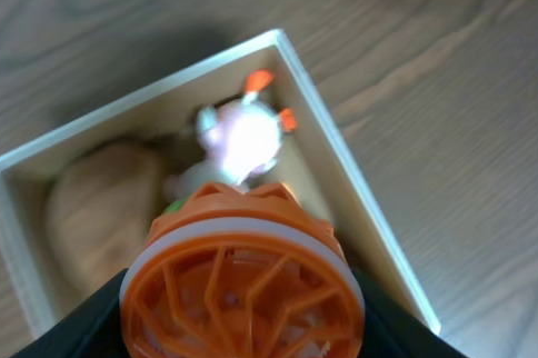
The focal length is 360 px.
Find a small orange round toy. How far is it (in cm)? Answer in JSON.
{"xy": [240, 290], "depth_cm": 7.0}
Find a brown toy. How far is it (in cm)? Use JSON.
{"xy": [105, 198], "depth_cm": 21.1}
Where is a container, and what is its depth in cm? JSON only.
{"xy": [26, 178], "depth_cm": 22.0}
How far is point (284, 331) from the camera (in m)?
0.071
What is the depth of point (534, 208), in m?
0.285
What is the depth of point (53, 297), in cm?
19.9
